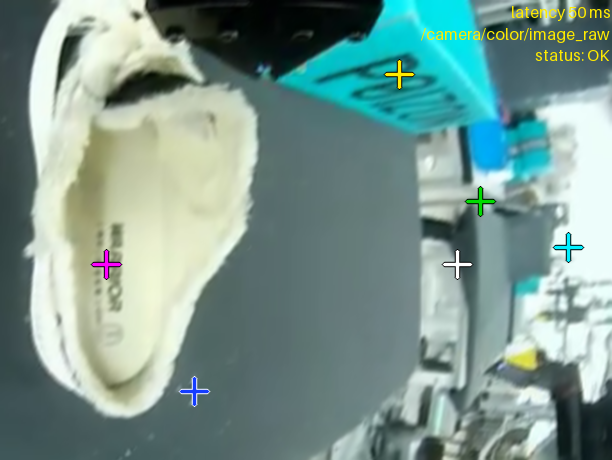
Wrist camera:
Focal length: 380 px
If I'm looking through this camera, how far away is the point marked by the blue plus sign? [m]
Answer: 0.26 m
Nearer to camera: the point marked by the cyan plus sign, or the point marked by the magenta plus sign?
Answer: the point marked by the magenta plus sign
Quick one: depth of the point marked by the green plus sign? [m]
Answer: 1.40 m
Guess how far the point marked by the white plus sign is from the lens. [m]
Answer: 1.18 m
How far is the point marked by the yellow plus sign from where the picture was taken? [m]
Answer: 0.34 m
